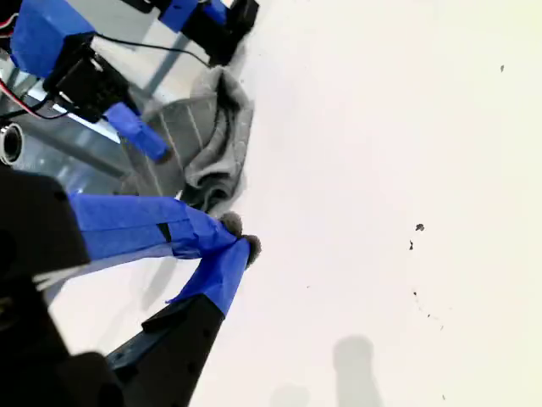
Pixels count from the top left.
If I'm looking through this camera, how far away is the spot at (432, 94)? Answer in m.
0.210 meters
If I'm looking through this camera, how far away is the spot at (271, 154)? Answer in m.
0.335 meters
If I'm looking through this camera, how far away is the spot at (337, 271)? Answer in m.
0.199 meters
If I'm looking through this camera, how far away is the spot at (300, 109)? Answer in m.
0.337 meters
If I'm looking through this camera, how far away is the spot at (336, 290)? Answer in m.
0.192 meters
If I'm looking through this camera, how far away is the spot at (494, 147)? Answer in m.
0.163 meters
